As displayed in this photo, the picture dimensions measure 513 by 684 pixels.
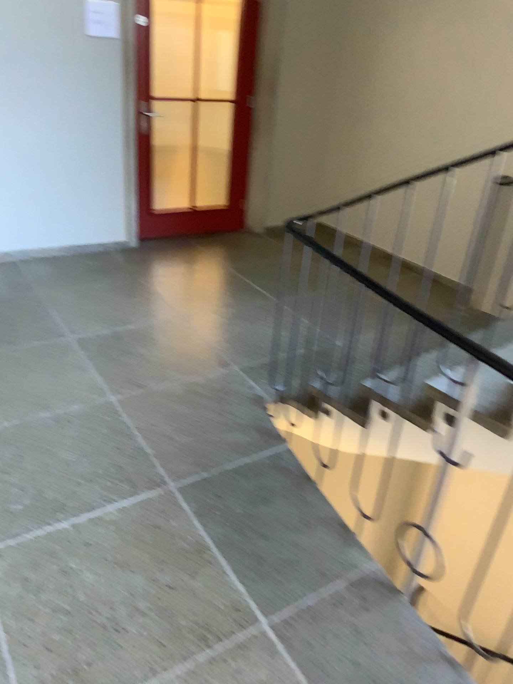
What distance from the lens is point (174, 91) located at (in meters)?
4.34

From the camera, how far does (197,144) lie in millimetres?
4668

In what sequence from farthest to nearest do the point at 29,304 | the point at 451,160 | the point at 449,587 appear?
the point at 451,160 → the point at 29,304 → the point at 449,587

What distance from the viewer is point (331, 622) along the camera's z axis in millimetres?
1753

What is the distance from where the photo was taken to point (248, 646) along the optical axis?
5.45 feet

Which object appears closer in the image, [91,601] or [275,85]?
[91,601]

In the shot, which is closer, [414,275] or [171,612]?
[171,612]

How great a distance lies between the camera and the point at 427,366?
269 cm

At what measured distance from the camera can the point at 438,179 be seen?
437 centimetres

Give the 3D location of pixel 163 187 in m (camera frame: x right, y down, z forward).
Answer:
(-0.76, -1.21, 4.66)

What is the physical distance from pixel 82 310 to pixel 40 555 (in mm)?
1946

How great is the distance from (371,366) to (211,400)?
0.92 metres

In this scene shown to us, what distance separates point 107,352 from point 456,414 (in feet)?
6.04

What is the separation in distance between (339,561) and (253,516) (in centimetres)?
35

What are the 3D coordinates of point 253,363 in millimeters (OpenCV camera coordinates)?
(-9, 159, 3127)

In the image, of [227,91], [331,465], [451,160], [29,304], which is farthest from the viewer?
[227,91]

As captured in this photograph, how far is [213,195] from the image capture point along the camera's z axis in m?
4.95

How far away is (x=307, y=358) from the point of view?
3.20 metres

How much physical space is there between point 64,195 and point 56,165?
0.22m

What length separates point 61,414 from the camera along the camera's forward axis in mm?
2586

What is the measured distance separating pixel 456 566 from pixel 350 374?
1425 mm

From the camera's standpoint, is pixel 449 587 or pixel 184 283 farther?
pixel 184 283

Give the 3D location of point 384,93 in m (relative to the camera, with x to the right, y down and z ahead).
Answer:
(1.05, -1.96, 4.62)
